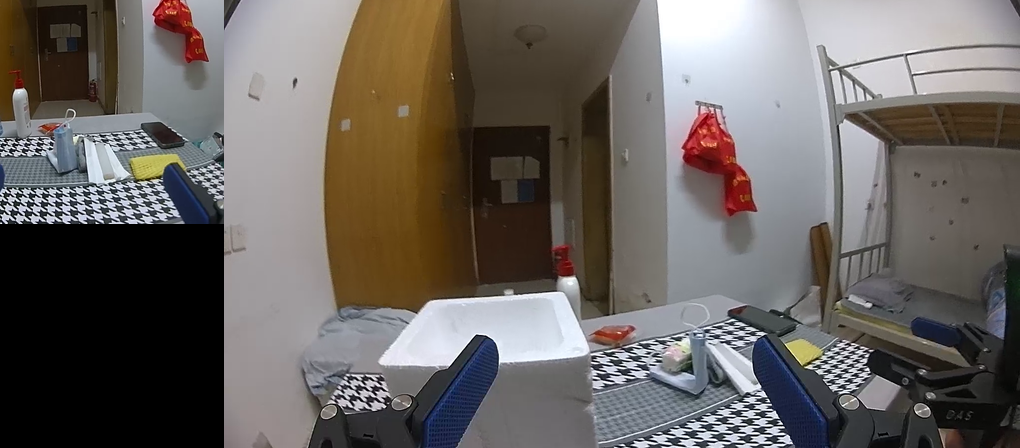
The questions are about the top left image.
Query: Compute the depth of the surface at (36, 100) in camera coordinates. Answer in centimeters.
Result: about 341.0 centimeters
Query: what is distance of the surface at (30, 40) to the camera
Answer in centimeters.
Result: about 297.7 centimeters
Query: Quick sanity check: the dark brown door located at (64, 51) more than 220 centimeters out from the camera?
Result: yes
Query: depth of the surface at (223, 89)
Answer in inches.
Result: about 67.4 inches
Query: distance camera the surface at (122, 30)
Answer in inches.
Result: about 76.4 inches
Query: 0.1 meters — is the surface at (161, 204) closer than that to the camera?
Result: no
